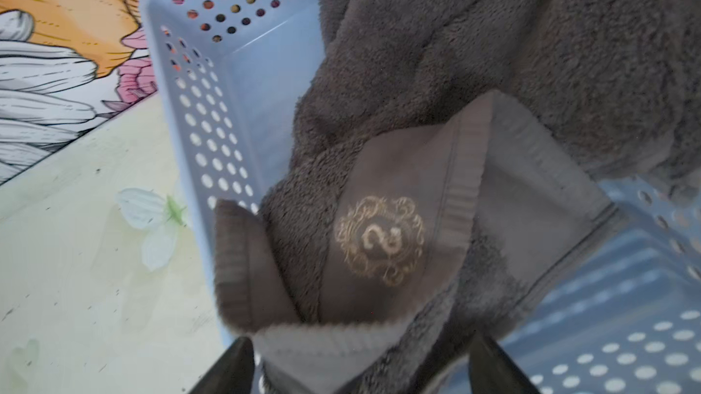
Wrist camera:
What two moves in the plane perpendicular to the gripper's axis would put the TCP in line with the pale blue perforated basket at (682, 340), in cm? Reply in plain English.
Move the gripper 16.2 cm right and 5.9 cm down.

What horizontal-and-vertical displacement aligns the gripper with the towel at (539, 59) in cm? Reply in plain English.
Roughly 9.8 cm right and 5.6 cm up.

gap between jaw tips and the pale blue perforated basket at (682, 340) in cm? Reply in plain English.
Looks like 17.9 cm.

